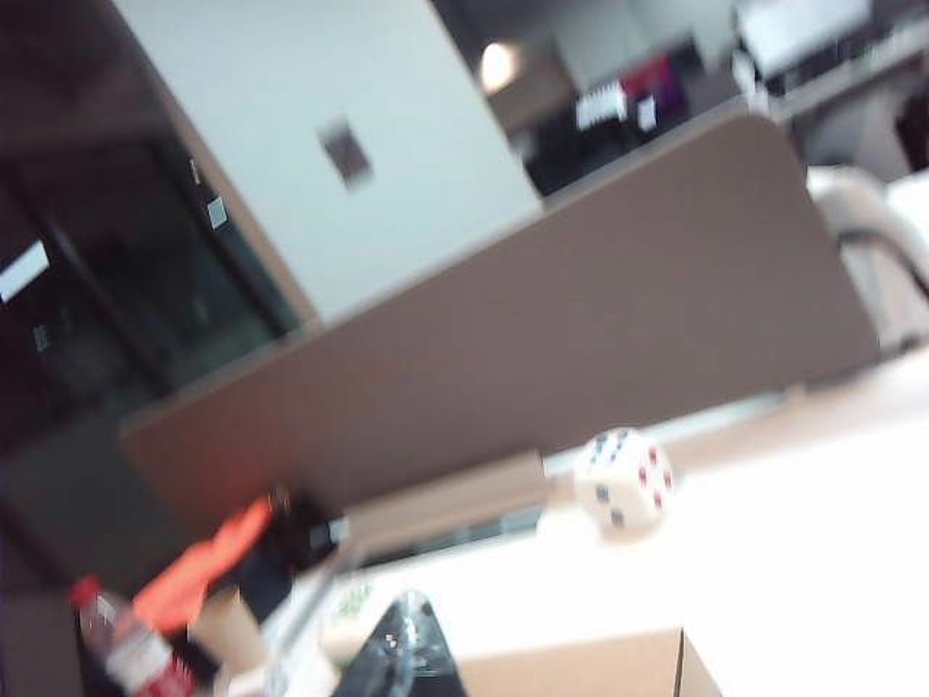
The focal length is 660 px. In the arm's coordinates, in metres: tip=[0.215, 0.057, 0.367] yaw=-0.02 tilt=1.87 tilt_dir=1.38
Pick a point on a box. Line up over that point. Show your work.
Box: pixel (659, 664)
Spot straight below the gripper: below the image
Error right in the image ≈ -0.004 m
Error up in the image ≈ 0.305 m
Image right, in the arm's axes = (cos(yaw), sin(yaw)) = (cos(-0.02), sin(-0.02)) = (1.000, -0.020)
Image up, in the arm's axes = (-sin(yaw), cos(yaw)) = (0.020, 1.000)
Move = error right × image right + error up × image up = -0.004 × (1.000, -0.020) + 0.305 × (0.020, 1.000) = (0.002, 0.305) m
New position = tip + move = (0.215, 0.057) + (0.002, 0.305) = (0.217, 0.362) m
Length of the move = √(0.002² + 0.305²) = 0.305 m
Lined up before moving (within 0.02 m)? 0.305 ≥ 0.02, so no
